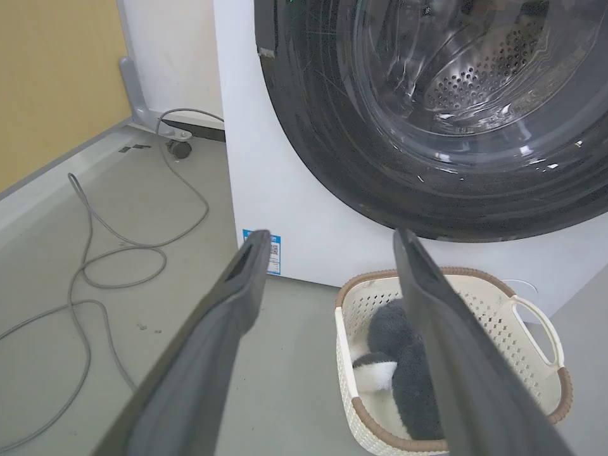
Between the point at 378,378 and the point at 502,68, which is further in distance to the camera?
the point at 378,378

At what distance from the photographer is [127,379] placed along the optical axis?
512mm

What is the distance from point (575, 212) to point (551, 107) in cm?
13.6

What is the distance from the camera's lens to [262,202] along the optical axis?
50.8 cm

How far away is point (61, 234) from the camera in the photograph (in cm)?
74.8

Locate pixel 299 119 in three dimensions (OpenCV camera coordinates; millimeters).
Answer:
(-5, -128, 365)

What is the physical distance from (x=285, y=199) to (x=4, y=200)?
0.68m

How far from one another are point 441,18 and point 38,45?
2.773 feet

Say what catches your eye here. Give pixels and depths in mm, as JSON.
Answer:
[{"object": "door", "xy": [493, 190], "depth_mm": 376}]

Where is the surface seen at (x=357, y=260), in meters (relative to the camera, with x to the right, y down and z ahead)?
(0.095, 0.059, 0.548)

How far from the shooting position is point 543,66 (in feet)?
1.06

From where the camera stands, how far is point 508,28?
31.3 cm

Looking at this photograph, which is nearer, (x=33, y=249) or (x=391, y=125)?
(x=391, y=125)

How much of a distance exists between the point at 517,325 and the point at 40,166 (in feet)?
3.48

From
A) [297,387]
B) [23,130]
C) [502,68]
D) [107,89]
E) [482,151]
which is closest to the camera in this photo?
[502,68]

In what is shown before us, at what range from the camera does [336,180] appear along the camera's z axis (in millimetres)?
408

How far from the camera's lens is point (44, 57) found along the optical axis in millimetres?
721

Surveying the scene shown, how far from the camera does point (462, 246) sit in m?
0.47
